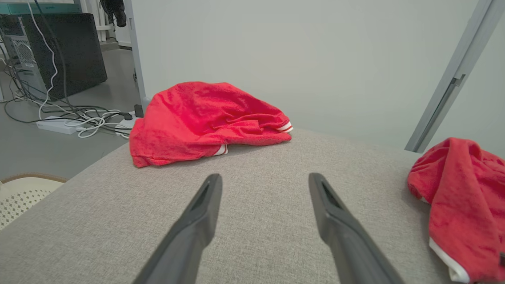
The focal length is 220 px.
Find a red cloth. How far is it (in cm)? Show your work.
Location: (204, 116)
Edge pixels: (130, 132), (270, 105)
Span in pixels = √((270 − 130)² + (132 − 105)²) = 143 px
Actual span ≈ 22.5 cm
Depth = focal length × actual span ÷ span in pixels = 220 × 22.5 ÷ 143 = 34.6 cm
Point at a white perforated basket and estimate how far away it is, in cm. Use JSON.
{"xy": [36, 184], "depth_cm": 57.5}
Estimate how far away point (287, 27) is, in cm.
62.5
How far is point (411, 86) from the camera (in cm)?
63.3
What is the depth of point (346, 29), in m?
0.595
